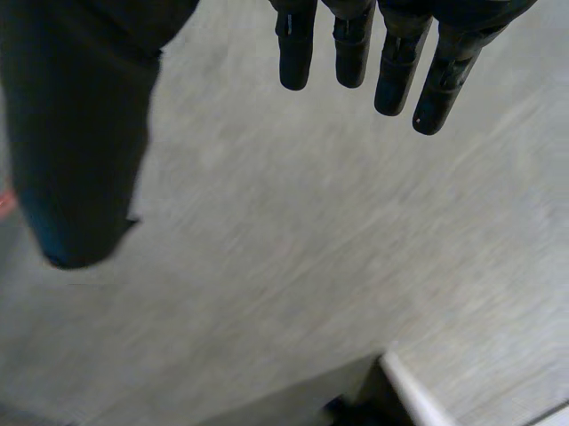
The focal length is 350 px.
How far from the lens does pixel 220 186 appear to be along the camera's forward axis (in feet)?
2.181

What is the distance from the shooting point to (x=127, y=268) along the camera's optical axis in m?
0.705

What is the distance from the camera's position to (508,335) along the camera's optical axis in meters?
1.134

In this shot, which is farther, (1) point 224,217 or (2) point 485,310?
(2) point 485,310

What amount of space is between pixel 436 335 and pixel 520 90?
2.330 feet

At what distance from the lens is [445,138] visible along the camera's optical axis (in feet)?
2.371

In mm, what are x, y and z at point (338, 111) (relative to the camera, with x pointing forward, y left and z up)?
(646, -105, 182)

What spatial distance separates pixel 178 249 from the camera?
710mm

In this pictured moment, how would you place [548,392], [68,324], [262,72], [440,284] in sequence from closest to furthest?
1. [262,72]
2. [68,324]
3. [440,284]
4. [548,392]

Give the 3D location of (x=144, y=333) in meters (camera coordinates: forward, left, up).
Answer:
(0.796, 0.313, -0.282)

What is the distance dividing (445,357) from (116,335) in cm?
97.3

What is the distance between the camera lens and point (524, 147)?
0.777 metres

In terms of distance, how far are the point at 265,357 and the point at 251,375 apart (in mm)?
79

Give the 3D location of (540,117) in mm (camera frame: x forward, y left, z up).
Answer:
(748, -560, 200)

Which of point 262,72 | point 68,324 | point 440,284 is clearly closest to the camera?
point 262,72

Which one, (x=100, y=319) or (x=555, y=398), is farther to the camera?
(x=555, y=398)

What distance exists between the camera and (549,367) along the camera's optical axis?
1316 mm

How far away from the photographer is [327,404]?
1100 millimetres

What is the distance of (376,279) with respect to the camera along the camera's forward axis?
2.864 ft

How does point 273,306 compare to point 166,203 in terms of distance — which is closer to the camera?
point 166,203

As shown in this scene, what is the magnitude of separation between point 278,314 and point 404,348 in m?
0.444

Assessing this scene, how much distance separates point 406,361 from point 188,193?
85.9 cm

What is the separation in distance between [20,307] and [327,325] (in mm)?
688
